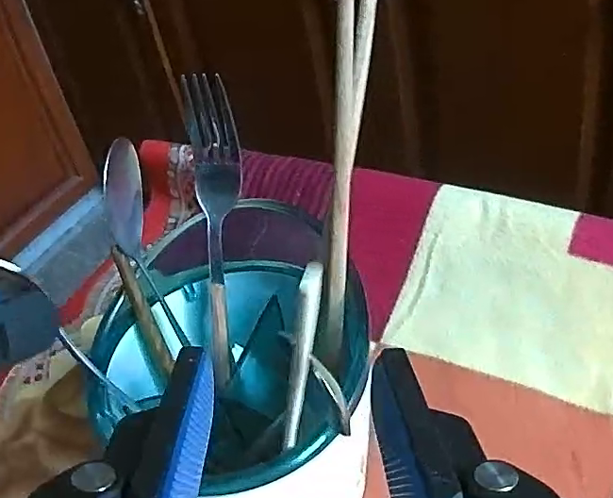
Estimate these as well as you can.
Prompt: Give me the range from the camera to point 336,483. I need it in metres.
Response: The depth is 0.23 m.

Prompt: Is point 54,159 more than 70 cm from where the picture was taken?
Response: yep

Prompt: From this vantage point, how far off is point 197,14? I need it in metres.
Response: Approximately 0.89 m.

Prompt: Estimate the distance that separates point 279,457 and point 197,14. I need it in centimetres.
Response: 84 cm or so.

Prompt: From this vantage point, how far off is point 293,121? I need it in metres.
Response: Approximately 0.95 m.

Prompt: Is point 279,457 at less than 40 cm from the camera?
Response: yep

